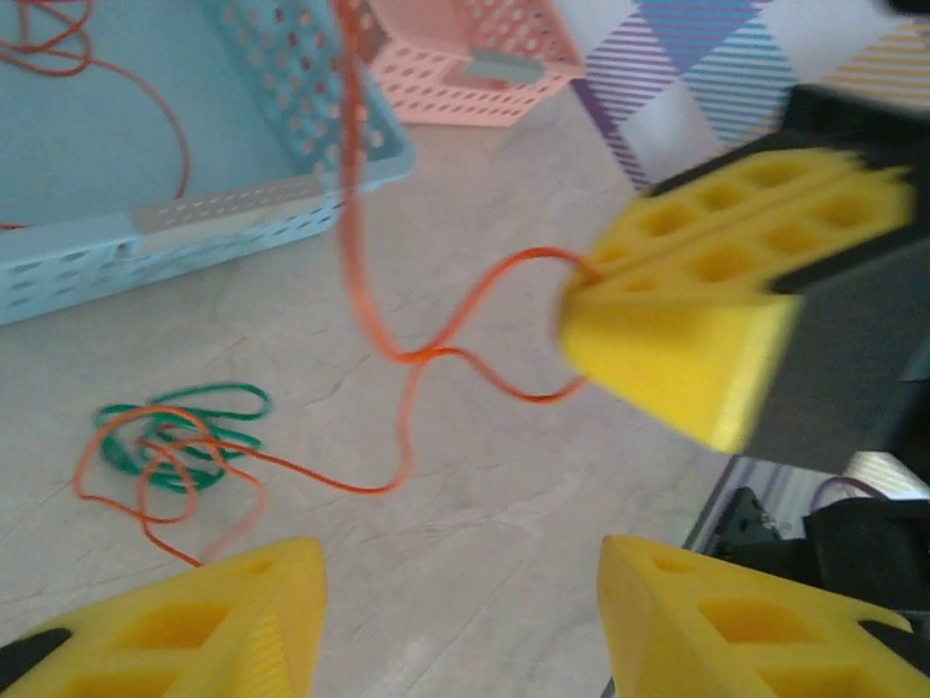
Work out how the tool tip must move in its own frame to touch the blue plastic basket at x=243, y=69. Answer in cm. left by 12.5 cm; up by 7.5 cm; forward by 30.3 cm
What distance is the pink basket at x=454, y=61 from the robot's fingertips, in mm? 335 mm
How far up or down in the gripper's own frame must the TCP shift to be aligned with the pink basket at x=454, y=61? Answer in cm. up by 7.9 cm
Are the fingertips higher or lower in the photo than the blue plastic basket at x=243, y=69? lower
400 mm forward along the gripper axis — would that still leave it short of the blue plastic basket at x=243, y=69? no
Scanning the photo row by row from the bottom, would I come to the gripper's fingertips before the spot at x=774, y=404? yes
